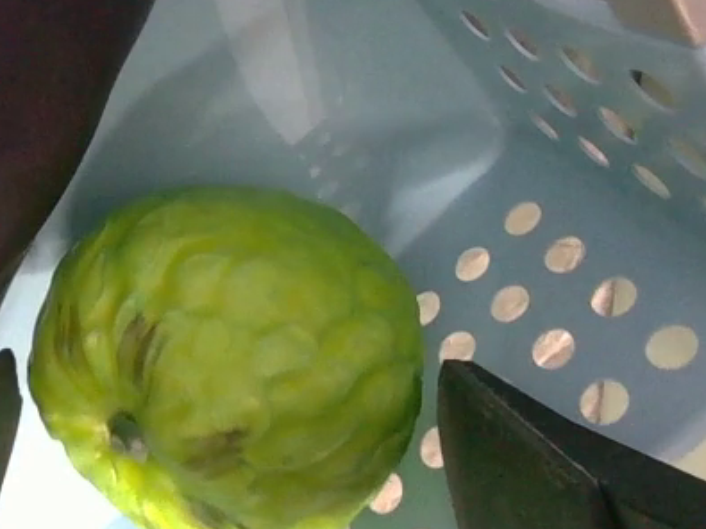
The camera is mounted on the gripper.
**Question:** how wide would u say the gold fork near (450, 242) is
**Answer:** Gold fork not visible

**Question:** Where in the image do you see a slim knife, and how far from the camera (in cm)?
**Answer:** Slim knife not found

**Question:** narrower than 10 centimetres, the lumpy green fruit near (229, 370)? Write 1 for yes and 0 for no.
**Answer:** 1

